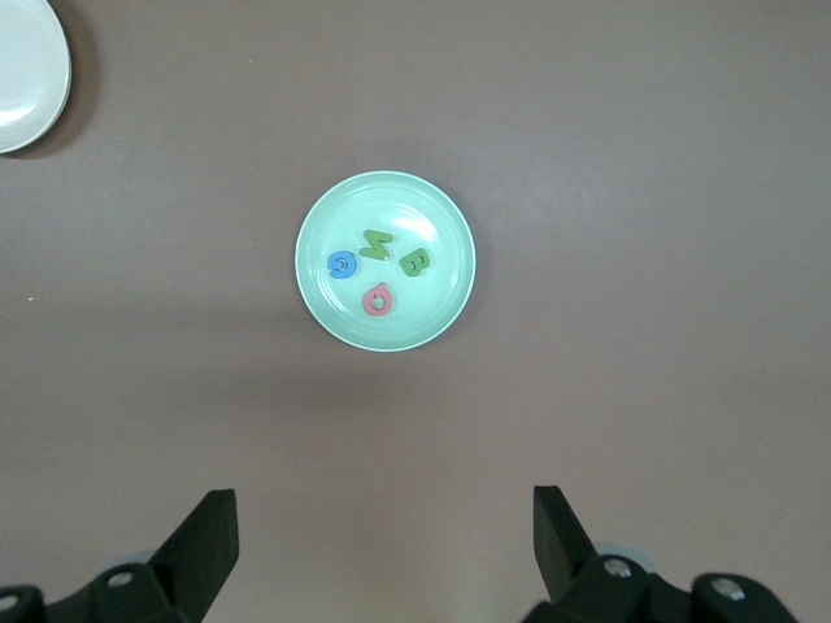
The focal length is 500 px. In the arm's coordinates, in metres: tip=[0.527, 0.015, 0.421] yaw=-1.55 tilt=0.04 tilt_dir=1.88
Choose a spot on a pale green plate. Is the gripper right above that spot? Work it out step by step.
Pale green plate: at (384, 256)
Spot straight below the gripper: (420, 318)
Error right in the image ~ -0.040 m
Error up in the image ~ 0.072 m
Image right, in the arm's axes = (cos(yaw), sin(yaw)) = (cos(-1.55), sin(-1.55)) = (0.021, -1.000)
Image up, in the arm's axes = (-sin(yaw), cos(yaw)) = (1.000, 0.021)
Move = error right * image right + error up * image up = -0.040 * (0.021, -1.000) + 0.072 * (1.000, 0.021) = (0.071, 0.042) m
Target = tip + move = (0.527, 0.015) + (0.071, 0.042) = (0.598, 0.057) m
Length of the move = sqrt(0.071**2 + 0.042**2) = 0.082 m
Lined up (within 0.02 m)? 0.082 >= 0.02, so no
